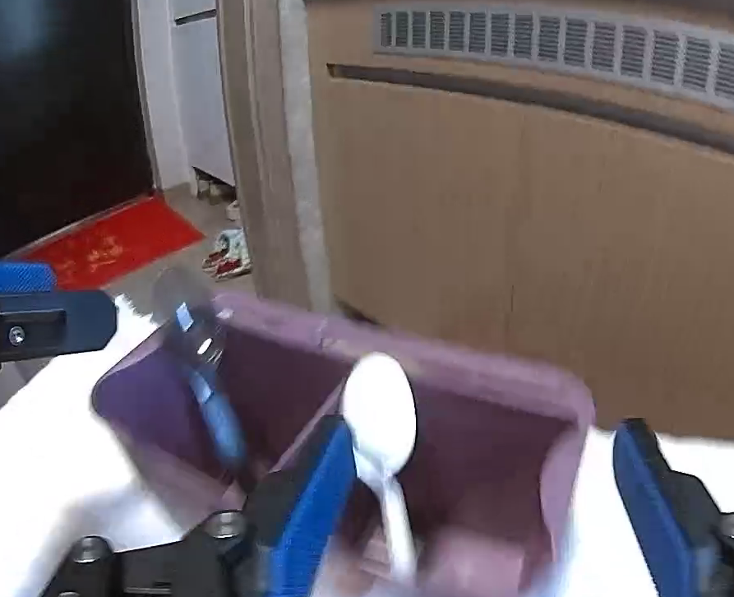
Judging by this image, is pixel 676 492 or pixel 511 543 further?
pixel 511 543

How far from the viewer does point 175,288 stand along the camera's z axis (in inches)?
8.59

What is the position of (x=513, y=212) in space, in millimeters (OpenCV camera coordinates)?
(203, -122, 684)

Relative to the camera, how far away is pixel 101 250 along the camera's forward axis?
1.82 m

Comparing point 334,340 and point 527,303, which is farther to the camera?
point 527,303

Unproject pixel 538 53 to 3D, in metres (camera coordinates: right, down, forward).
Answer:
(0.199, -0.303, 0.546)

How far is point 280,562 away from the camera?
0.08 metres

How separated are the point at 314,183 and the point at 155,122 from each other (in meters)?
1.39

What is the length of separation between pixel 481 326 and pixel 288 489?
2.553ft

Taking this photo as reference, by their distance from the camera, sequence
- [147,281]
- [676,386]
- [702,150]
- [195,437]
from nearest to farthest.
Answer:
[195,437], [702,150], [676,386], [147,281]

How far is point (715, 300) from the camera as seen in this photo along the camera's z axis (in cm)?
48.8

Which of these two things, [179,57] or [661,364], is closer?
[661,364]

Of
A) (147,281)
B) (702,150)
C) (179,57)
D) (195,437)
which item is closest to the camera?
(195,437)

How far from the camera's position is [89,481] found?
0.28 meters

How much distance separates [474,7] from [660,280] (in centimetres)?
43.3

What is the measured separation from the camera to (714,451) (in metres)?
0.24

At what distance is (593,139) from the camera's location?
1.765 ft

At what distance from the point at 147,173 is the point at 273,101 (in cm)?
153.6

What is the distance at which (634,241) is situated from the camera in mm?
549

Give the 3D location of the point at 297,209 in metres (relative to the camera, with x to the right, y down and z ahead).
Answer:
(-0.149, -0.184, 1.052)

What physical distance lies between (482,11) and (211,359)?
0.58 m

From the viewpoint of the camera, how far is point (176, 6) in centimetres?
172.6

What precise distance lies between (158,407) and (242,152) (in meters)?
0.86
